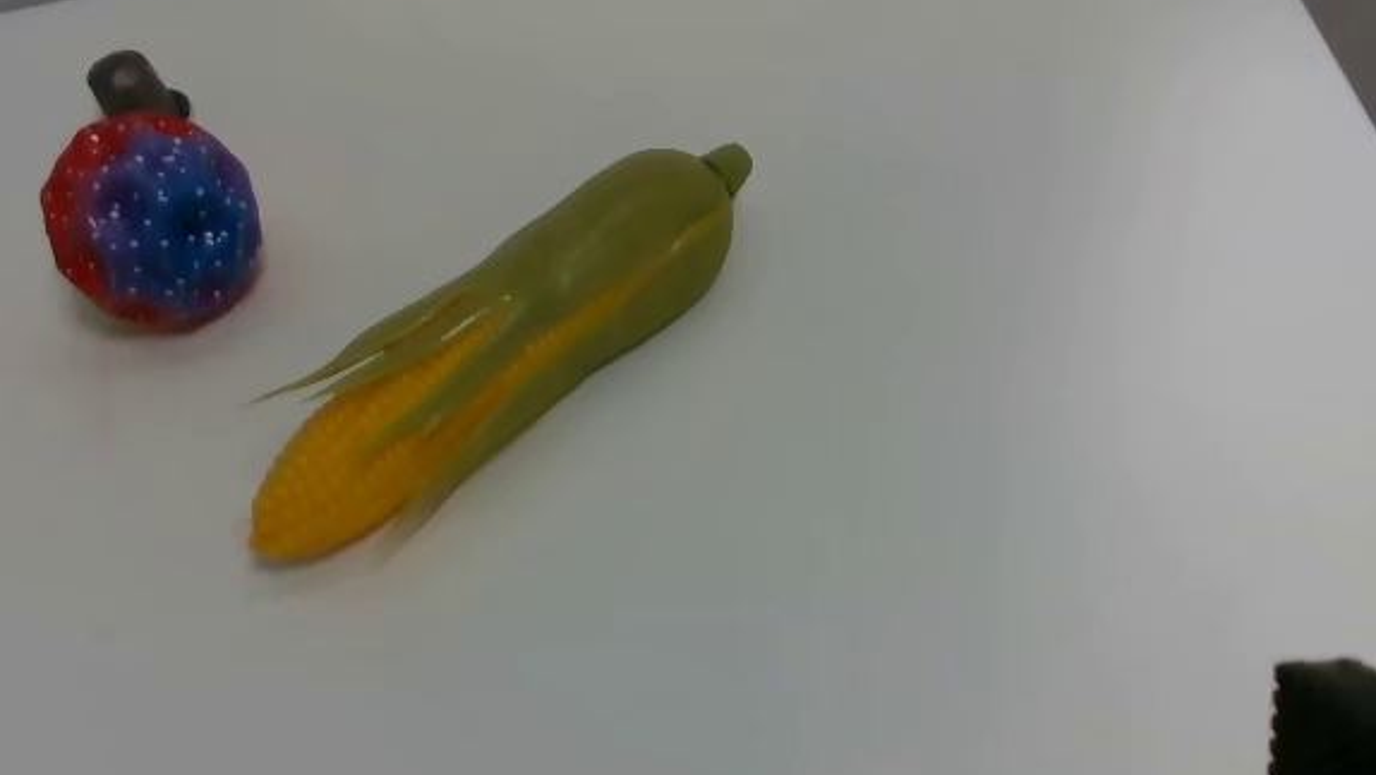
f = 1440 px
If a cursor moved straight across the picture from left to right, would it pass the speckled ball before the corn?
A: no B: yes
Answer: B
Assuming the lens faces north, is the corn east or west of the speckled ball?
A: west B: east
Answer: B
